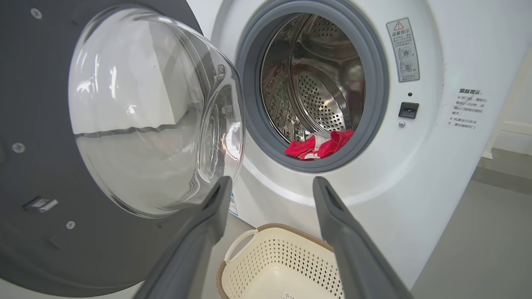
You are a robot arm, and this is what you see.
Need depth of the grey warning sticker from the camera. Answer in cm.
Roughly 27.1 cm
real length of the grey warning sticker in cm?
Roughly 8.3 cm
